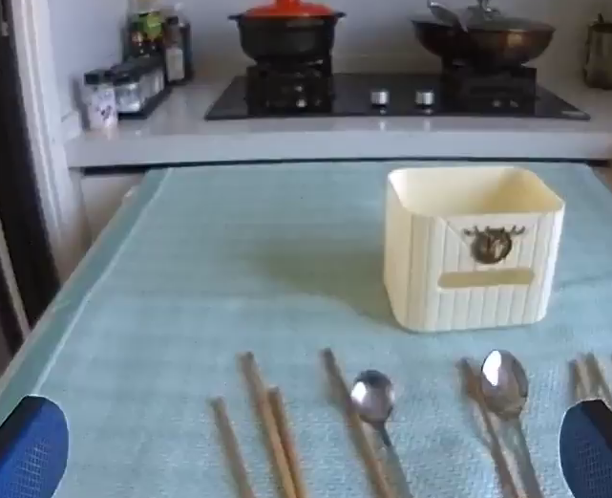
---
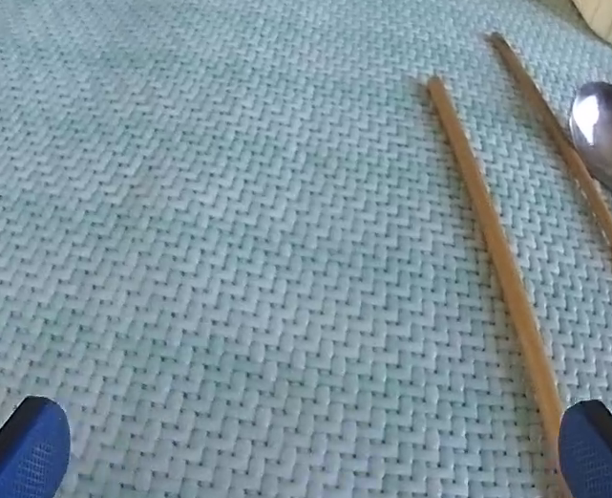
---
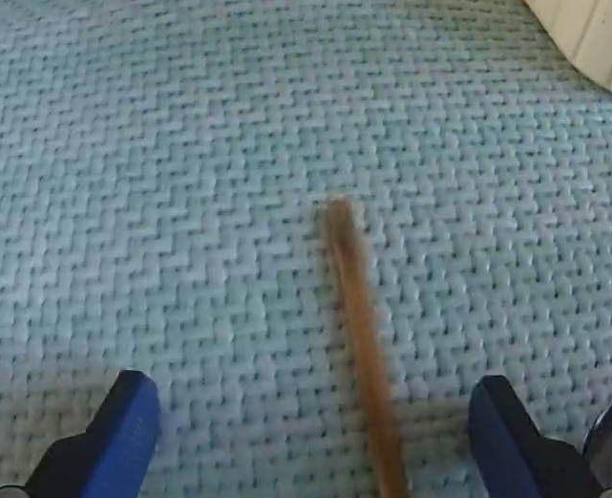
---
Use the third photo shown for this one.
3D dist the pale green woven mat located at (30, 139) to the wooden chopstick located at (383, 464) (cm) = 12.9
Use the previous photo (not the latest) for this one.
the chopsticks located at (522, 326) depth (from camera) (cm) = 17.1
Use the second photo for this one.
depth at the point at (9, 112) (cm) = 21.2
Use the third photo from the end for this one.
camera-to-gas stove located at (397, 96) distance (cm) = 117.5
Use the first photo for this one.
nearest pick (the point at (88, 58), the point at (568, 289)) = point at (568, 289)
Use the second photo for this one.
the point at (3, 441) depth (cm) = 8.9
